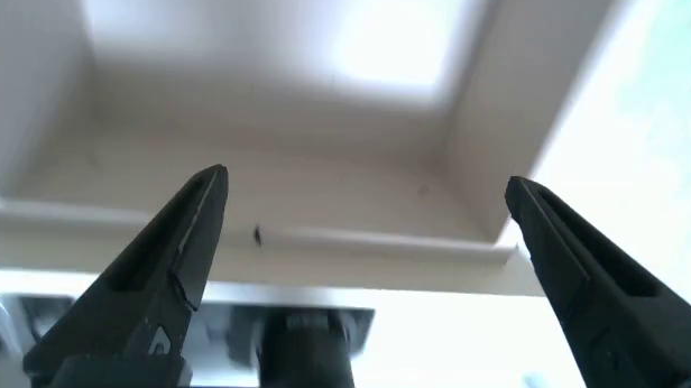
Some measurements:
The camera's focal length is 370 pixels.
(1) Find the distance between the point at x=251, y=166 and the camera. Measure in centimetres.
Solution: 30cm
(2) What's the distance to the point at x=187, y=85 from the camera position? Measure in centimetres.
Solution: 32cm
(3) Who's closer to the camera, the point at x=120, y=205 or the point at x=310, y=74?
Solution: the point at x=120, y=205
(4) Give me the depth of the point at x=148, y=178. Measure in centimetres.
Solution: 25cm
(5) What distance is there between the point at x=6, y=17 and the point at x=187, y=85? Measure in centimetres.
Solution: 12cm
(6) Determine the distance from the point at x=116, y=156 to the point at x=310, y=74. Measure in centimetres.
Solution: 17cm
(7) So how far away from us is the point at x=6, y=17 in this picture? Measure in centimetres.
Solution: 22cm
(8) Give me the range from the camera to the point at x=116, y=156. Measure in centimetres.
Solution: 27cm
